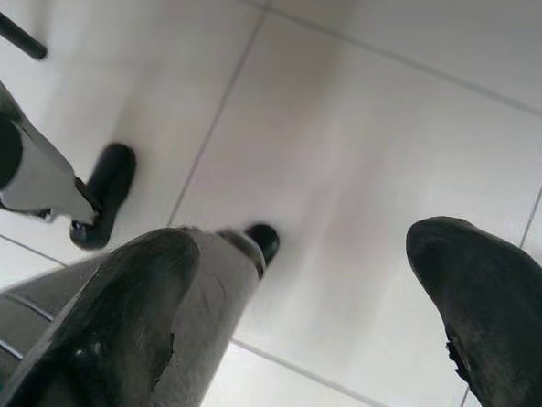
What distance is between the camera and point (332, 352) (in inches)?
22.84

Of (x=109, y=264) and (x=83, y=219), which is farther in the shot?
(x=83, y=219)

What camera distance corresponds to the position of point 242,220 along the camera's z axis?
604 mm

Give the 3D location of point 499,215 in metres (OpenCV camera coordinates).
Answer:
(0.364, 0.019, 0.587)

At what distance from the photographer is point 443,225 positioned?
0.09m

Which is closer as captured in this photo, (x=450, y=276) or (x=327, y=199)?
(x=450, y=276)

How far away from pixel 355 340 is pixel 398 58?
1.551 feet

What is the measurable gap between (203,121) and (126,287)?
1.929 ft

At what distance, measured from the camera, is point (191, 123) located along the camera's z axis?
0.63 metres

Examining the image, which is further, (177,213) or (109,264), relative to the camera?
(177,213)

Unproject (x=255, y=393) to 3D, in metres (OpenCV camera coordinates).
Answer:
(-0.025, 0.298, 0.579)

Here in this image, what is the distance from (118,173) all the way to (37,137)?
23.3 centimetres

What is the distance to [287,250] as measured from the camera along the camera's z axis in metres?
0.60

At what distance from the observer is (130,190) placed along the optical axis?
2.038 feet

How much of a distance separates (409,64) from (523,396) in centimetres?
65.5

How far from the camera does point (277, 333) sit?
0.59m

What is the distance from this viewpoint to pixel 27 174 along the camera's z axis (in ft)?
1.20

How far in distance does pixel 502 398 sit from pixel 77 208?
542 mm

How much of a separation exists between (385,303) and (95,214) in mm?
475

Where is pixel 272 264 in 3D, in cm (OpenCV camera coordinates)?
(0.2, 9.8, 59.6)

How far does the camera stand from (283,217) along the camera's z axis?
0.60 meters
